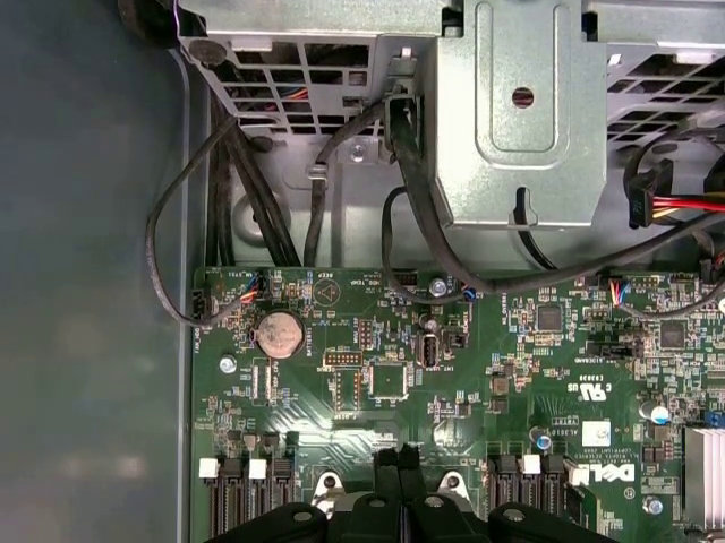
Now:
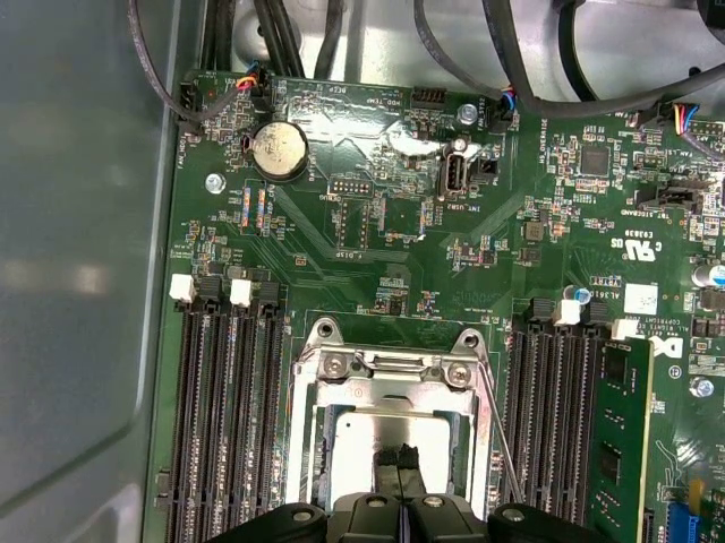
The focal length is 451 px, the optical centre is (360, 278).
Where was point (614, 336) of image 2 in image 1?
[571, 481]
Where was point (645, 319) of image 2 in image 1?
[601, 450]
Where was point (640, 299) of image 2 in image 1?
[596, 433]
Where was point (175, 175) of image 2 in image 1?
[193, 359]
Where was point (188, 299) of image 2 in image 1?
[214, 476]
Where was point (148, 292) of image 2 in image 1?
[179, 464]
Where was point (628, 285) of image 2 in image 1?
[584, 423]
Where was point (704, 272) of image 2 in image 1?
[648, 407]
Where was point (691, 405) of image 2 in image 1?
[645, 521]
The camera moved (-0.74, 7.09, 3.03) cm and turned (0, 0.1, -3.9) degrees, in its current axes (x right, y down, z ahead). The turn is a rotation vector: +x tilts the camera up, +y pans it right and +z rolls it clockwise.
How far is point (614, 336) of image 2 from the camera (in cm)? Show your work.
Same point in image 1: (571, 481)
Lens distortion: small
Without the rotation = (571, 481) rotated by (0, -0.1, 3.9) degrees = (556, 495)
Disparity in y = 495 - 336 = 159 px
Pixels from centre = 495 - 278 = 217 px
Depth = (focal length * move down - pixels from centre * move ahead) / disparity = (451 * 7.09 - 217 * 3.03) / 159 = (3197.59 - 657.51) / 159 = 2540.08 / 159 = 16.0 cm
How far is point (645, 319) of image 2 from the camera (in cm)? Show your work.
Same point in image 1: (601, 450)
Lens distortion: small
Without the rotation = (601, 450) rotated by (0, -0.1, 3.9) degrees = (588, 466)
Disparity in y = 466 - 319 = 147 px
Pixels from centre = 466 - 278 = 188 px
Depth = (focal length * move down - pixels from centre * move ahead) / disparity = (451 * 7.09 - 188 * 3.03) / 147 = (3197.59 - 569.64) / 147 = 2627.95 / 147 = 17.9 cm
